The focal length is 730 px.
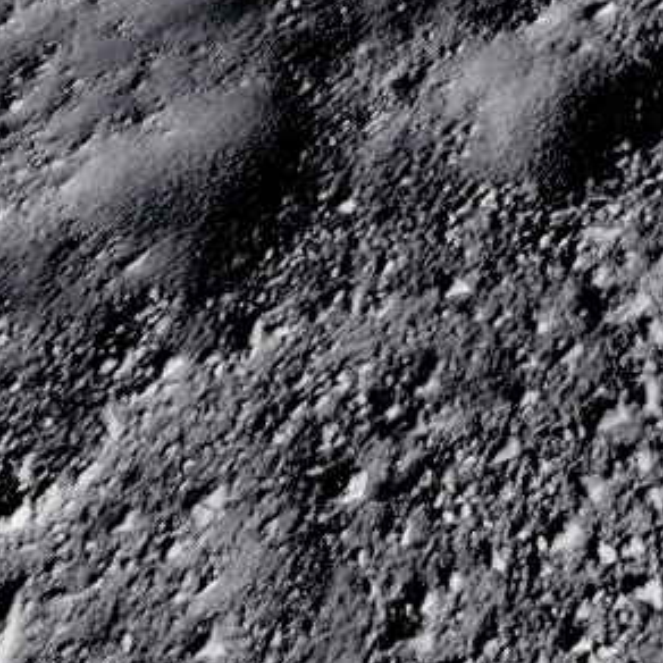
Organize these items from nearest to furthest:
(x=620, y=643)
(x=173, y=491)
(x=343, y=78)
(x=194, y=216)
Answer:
(x=620, y=643)
(x=173, y=491)
(x=194, y=216)
(x=343, y=78)

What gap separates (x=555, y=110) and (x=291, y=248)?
3.11 feet

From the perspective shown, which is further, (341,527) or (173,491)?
(173,491)

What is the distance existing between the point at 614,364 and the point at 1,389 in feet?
5.67

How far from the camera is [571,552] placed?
1465 millimetres

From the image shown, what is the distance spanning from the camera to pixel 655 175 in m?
2.01

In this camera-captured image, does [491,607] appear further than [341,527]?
No

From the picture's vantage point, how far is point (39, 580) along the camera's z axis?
177cm

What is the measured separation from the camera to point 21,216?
2.72 m

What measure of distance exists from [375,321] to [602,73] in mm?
1168

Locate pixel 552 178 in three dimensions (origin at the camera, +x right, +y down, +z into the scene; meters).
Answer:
(0.65, -0.45, 2.11)

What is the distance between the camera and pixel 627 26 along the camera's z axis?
2.45m

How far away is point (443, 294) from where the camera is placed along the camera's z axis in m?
1.96

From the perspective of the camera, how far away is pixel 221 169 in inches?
101

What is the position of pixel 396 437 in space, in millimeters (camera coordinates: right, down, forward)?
(159, 254, 1735)

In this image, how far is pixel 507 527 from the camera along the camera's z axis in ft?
5.02

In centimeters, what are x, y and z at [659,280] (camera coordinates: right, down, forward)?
(83, -13, 180)

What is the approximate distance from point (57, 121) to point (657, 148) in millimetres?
2343

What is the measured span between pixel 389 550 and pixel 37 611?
2.77 feet

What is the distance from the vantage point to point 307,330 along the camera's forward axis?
2.01 m

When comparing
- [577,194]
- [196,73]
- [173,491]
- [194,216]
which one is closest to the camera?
[173,491]

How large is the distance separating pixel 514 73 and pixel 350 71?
0.62 metres

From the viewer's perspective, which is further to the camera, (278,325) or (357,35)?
(357,35)
